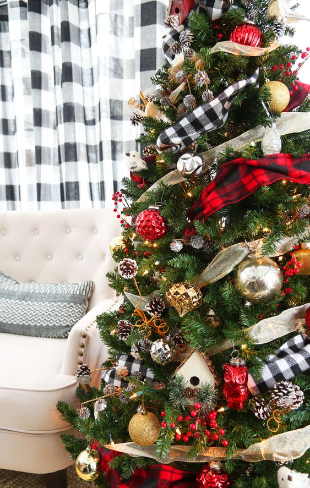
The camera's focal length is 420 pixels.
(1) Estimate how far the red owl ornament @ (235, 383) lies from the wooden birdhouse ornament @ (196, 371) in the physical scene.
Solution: About 11.0 cm
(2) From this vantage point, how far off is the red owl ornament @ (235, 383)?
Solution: About 96.3 cm
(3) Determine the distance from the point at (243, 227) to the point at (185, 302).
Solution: About 22.9 cm
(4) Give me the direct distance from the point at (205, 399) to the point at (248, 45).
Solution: About 83.9 cm
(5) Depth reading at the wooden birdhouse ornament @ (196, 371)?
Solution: About 103.6 cm
